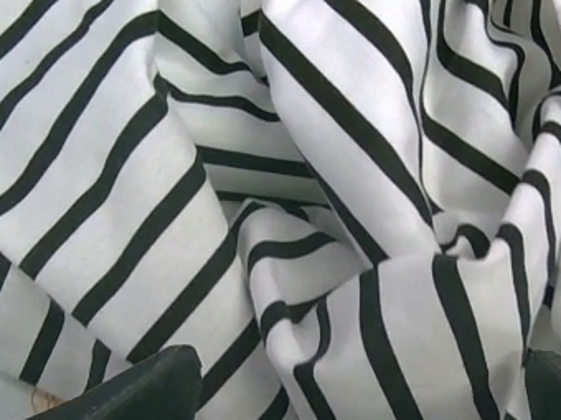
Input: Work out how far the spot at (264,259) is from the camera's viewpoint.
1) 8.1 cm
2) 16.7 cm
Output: 2) 16.7 cm
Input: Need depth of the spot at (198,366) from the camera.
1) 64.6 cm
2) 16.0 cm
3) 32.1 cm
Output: 2) 16.0 cm
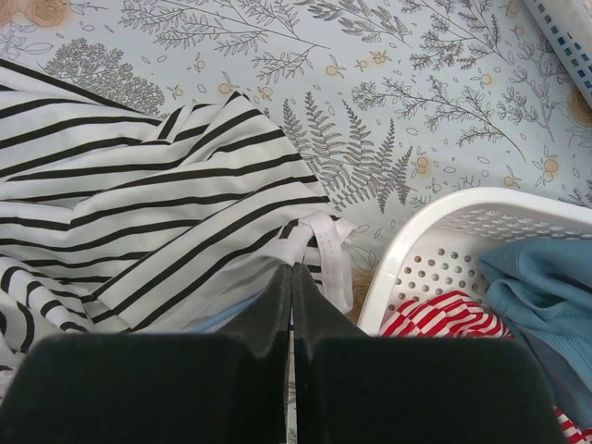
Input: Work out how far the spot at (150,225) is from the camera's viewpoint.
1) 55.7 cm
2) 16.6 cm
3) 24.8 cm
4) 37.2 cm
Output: 3) 24.8 cm
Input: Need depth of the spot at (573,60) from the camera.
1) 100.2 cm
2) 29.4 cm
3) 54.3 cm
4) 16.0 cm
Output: 2) 29.4 cm
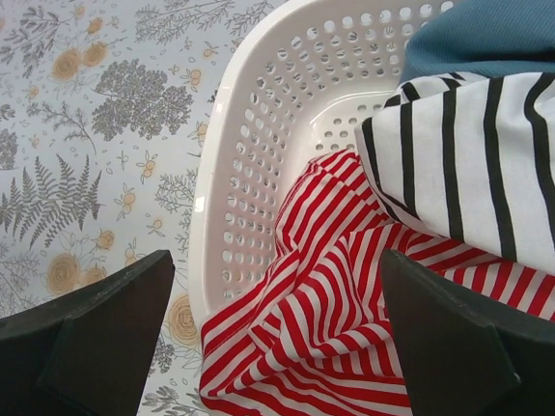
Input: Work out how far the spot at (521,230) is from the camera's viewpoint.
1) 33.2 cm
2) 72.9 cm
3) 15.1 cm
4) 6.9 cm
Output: 3) 15.1 cm
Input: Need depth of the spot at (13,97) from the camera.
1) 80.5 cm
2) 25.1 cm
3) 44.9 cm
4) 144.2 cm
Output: 3) 44.9 cm
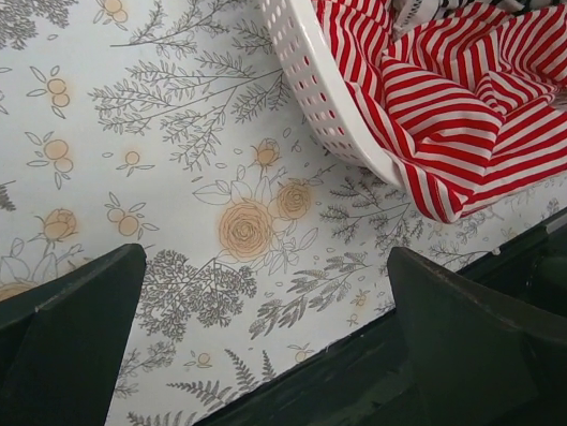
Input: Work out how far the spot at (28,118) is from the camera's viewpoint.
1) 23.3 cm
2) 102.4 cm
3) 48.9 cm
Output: 1) 23.3 cm
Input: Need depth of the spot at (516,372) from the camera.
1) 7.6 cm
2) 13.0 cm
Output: 1) 7.6 cm
